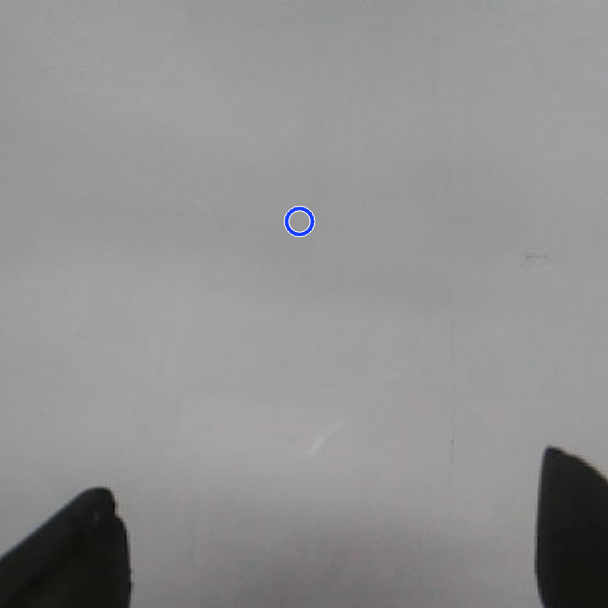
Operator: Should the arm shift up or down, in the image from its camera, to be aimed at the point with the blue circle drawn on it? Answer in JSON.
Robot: {"value": "up"}
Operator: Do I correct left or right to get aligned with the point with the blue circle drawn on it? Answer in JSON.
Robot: {"value": "left"}
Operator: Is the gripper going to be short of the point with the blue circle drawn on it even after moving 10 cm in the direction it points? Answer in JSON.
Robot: {"value": true}
